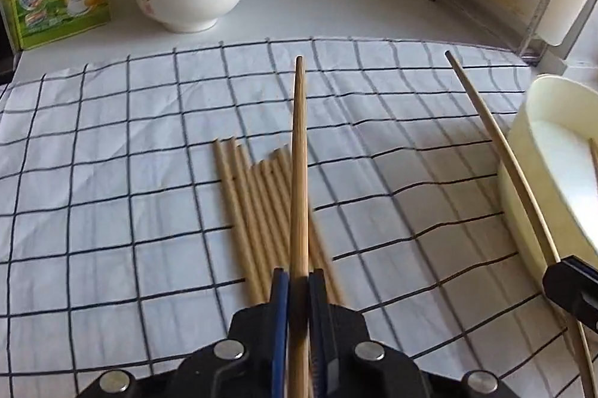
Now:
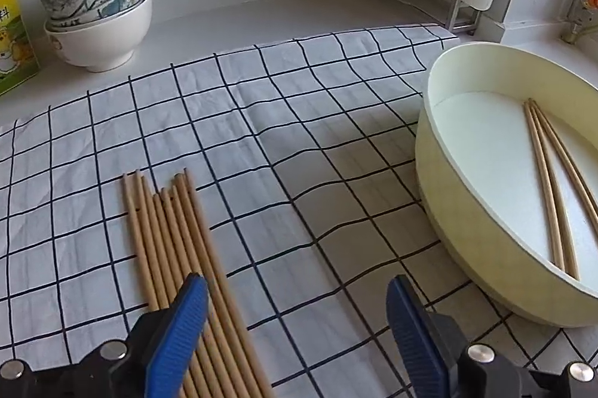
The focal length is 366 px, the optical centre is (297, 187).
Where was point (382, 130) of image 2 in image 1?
[467, 142]
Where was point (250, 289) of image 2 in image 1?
[355, 275]
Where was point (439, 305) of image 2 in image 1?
[516, 311]
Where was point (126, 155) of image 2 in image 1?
[217, 120]
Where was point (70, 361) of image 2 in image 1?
[144, 337]
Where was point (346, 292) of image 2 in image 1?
[442, 289]
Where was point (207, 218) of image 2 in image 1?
[310, 199]
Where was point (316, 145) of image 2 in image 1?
[410, 144]
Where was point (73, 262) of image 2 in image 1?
[153, 225]
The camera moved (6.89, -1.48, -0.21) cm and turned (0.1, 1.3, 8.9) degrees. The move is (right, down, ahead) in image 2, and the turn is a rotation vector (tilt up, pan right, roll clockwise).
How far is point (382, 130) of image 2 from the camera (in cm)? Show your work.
Same point in image 1: (467, 142)
Lens distortion: too large to triangulate
Depth by eye ≈ 33.0 cm
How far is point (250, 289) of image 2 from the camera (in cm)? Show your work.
Same point in image 1: (355, 275)
Lens distortion: small
Corrected for the turn = (355, 275) rotated by (-0.1, -1.3, -8.9) degrees = (359, 266)
Shift in x = 359 − 250 = 109 px
Pixels from centre = 359 − 297 = 62 px
Depth = (focal length × move right − pixels from centre × move ahead) ÷ shift = (366 × 6.89 − 62 × (-0.21)) ÷ 109 = (2521.74 − (-13.02)) ÷ 109 = 2534.76 ÷ 109 = 23.3 cm
